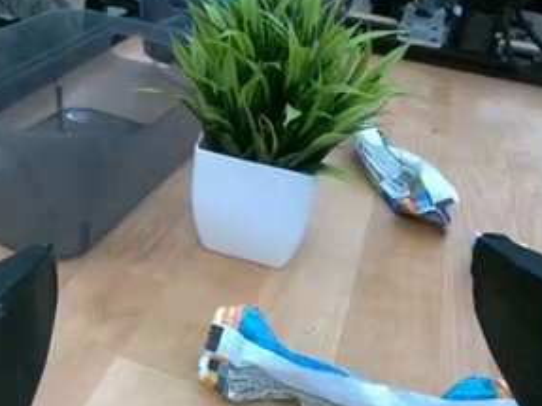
If a scanner bar swept this photo starting at its right side, which would it pass over sooner, the green spiky plant or the crumpled blue-and-white granola bar?
Answer: the crumpled blue-and-white granola bar
If the crumpled blue-and-white granola bar were nudged slightly to the right from the camera's view, would the crumpled blue-and-white granola bar and the green spiky plant end up further apart or closer together?
Answer: further apart
If you crop this photo a little at a time from the bottom edge, which of the crumpled blue-and-white granola bar or the green spiky plant gets cut off first?
Answer: the crumpled blue-and-white granola bar
